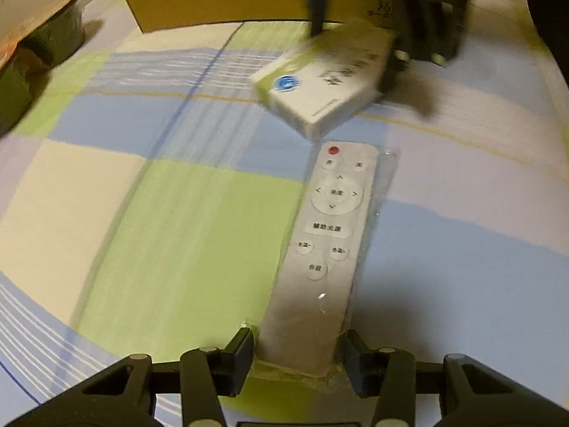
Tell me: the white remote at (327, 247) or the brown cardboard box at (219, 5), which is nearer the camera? The white remote.
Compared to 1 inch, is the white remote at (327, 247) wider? Yes.
